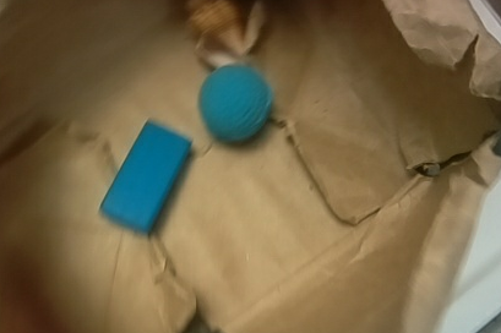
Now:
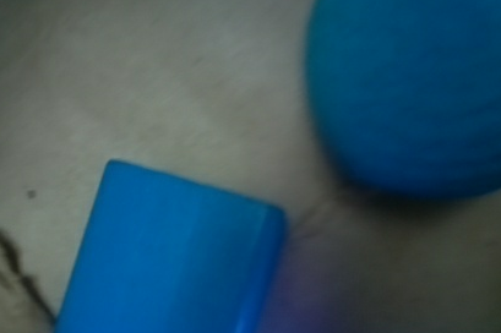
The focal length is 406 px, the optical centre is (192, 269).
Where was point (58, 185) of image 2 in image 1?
[126, 127]
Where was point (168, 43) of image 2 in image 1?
[166, 90]
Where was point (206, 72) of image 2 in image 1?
[176, 100]
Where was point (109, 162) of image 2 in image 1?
[143, 122]
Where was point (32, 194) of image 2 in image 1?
[117, 129]
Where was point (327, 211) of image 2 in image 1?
[208, 146]
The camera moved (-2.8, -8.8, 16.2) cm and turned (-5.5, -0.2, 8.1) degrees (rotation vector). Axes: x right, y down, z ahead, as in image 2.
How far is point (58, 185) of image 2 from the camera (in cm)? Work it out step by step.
In image 1: (126, 127)
Lens distortion: small
With the camera's turn undone = (126, 127) rotated by (5.5, 0.2, -8.1) degrees = (102, 93)
Parallax in y = 93 - 185 = -92 px
Pixels from centre = 93 - 269 = -176 px
Depth = (focal length * move down - pixels from centre * move ahead) / parallax = (406 * (-8.8) - (-176) * 16.2) / (-92) = (-3572.8 - (-2851.2)) / (-92) = -721.6 / (-92) = 7.8 cm
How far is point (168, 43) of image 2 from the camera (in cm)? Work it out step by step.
In image 1: (166, 90)
Lens distortion: too large to triangulate
Depth ~ 7.5 cm
